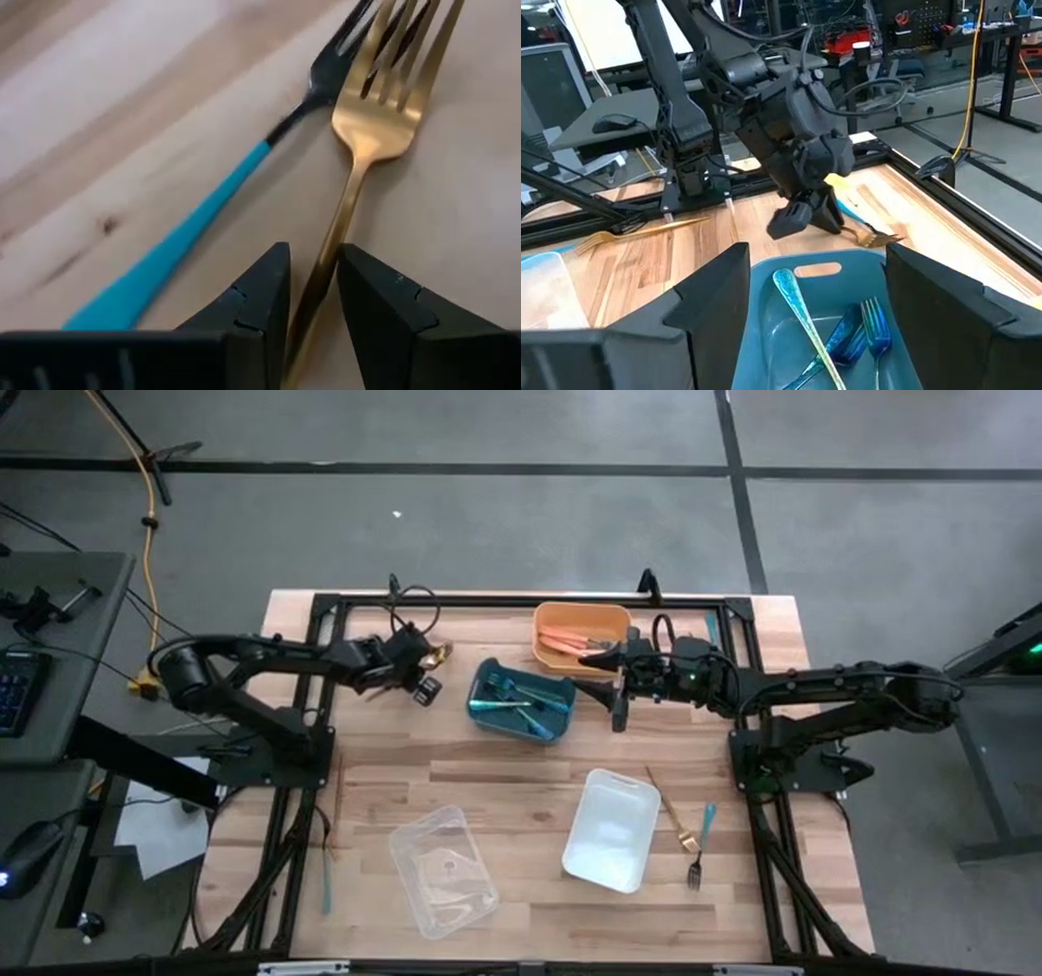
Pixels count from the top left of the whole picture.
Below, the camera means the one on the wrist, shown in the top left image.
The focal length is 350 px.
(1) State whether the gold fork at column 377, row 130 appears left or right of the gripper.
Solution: Confirmed: right.
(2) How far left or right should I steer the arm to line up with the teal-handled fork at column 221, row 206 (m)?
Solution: About 0.030 m left.
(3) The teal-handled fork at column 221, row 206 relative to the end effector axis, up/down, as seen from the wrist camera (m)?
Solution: Move 0.016 m up.
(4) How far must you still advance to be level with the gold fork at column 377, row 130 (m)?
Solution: It's 0.006 m.
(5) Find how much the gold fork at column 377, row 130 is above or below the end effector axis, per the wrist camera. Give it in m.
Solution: Roughly 0.039 m up.
